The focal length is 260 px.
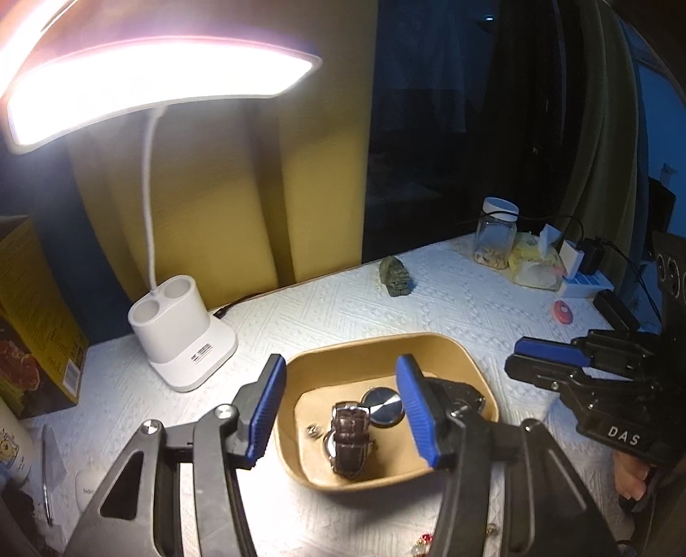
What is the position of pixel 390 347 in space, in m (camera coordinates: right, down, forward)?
(0.046, 0.049, 0.229)

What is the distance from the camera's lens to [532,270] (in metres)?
0.349

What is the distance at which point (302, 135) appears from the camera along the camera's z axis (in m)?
0.248

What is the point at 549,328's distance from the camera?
0.292 metres

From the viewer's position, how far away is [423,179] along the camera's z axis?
0.583 m

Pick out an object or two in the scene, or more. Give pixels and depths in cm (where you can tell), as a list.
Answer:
- earbud case (85, 484)
- tan tray (454, 347): 21.8 cm
- brown-strap watch (351, 432): 14.6 cm
- yellow box (34, 325)
- red disc (562, 310): 30.6 cm
- tissue pack (536, 261): 33.9 cm

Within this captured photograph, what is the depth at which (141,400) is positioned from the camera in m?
0.210

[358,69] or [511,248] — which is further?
[511,248]

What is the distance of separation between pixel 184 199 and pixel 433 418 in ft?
0.959

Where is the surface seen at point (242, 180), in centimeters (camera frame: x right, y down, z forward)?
(-11.0, -12.8, 26.5)

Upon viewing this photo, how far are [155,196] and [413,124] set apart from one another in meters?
0.558

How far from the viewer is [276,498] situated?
0.158 meters

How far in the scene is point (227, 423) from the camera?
0.070 m

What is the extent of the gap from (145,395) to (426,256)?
46.4 cm

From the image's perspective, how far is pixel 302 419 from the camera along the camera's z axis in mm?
213

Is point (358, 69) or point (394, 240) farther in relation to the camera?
point (394, 240)

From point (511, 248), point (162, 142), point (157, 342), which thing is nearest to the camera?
point (162, 142)

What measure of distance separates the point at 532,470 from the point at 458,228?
59.1 centimetres
